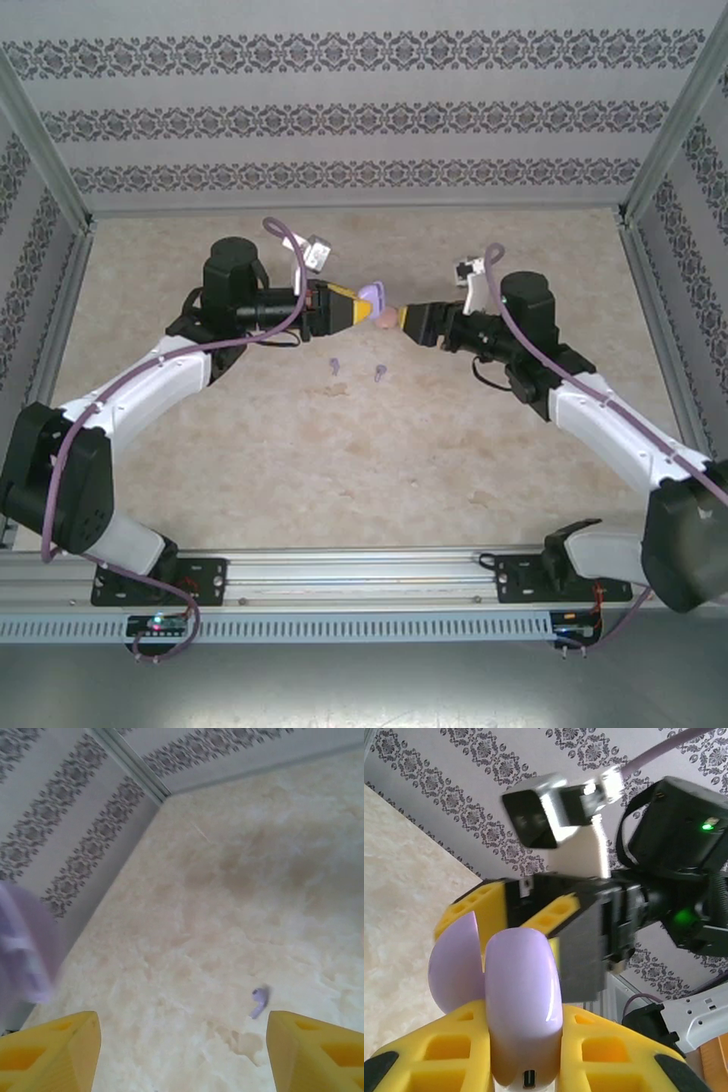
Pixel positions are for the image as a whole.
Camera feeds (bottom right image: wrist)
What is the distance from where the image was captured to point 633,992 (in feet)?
2.618

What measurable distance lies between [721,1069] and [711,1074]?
28mm

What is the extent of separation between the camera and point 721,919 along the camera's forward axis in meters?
0.245

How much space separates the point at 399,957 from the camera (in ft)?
1.284

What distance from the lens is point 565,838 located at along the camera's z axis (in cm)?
18.7

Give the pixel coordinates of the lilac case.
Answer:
(521, 986)

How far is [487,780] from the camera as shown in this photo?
2.090ft

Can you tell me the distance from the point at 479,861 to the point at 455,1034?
26.92 inches

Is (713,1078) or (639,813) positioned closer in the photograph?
(639,813)

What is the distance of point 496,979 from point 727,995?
17.38 inches

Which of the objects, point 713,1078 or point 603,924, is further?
point 713,1078

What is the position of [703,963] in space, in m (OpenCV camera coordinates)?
(0.386, 0.131, 0.756)

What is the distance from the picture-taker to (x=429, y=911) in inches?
19.14

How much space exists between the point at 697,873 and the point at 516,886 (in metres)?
0.138

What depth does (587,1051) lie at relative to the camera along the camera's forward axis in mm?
71

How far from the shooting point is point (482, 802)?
65.9 centimetres

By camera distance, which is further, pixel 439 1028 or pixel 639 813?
pixel 639 813

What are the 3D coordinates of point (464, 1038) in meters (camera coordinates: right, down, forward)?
(-0.020, 0.031, 0.070)
